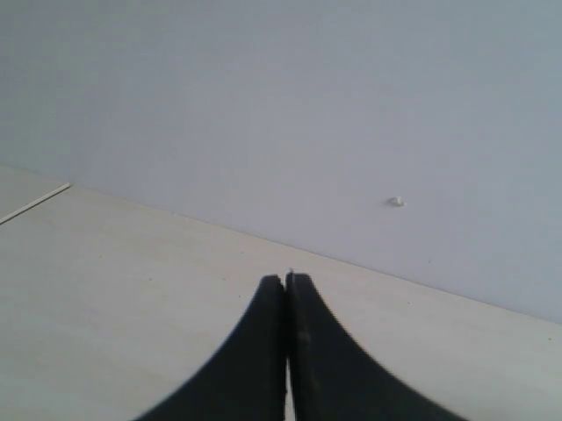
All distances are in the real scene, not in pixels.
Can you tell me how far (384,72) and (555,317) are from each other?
0.462 meters

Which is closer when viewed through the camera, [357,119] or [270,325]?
[270,325]

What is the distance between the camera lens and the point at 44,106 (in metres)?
0.639

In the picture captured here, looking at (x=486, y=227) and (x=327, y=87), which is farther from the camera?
(x=486, y=227)

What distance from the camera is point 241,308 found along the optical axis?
0.518m

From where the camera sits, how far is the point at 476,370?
0.522 metres

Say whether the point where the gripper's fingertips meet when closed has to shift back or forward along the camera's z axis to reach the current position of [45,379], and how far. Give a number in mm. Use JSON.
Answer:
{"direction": "forward", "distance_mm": 240}

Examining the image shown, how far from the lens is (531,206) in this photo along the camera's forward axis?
0.582 metres

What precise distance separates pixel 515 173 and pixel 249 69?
1.212 feet

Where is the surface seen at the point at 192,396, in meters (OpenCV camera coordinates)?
(-0.013, 0.031, 0.065)

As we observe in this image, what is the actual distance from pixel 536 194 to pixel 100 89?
608mm

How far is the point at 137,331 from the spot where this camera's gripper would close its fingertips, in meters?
0.367

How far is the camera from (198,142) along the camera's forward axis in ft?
2.043

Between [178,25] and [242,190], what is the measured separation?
242mm

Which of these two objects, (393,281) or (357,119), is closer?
(357,119)

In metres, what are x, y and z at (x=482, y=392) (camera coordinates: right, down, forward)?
(0.226, 0.225, 0.487)

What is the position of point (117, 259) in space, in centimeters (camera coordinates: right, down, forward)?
(-20.4, 8.6, 54.7)

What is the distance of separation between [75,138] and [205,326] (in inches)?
14.58

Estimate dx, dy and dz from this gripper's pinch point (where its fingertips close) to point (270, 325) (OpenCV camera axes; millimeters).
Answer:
(-3, -4, -31)

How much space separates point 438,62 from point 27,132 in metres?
0.594

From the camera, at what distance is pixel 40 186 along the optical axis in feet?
2.220

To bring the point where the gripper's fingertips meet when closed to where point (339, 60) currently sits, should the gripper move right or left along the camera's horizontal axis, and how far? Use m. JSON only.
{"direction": "right", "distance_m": 0.072}

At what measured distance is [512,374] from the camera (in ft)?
1.751

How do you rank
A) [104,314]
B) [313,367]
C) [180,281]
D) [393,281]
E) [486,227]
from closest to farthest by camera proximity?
[313,367], [104,314], [180,281], [486,227], [393,281]

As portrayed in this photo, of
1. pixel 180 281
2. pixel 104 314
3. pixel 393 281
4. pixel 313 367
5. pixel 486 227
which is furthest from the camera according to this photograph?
pixel 393 281

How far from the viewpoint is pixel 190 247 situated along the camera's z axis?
24.39 inches

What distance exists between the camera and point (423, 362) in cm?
51.0
